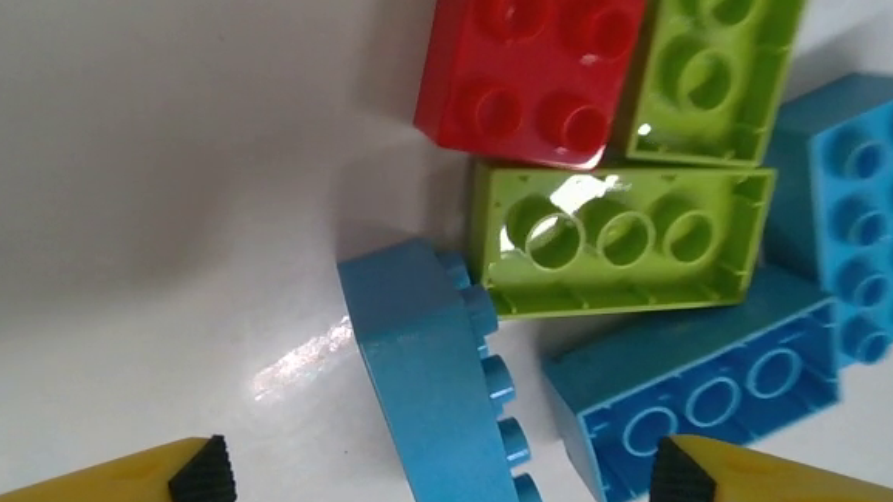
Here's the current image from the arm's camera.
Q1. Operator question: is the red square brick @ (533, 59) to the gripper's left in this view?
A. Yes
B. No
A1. B

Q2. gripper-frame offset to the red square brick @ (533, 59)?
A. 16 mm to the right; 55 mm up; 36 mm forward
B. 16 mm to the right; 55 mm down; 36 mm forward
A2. A

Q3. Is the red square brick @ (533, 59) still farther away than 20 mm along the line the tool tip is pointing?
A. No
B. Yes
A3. B

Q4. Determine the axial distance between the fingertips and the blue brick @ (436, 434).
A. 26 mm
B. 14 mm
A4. B

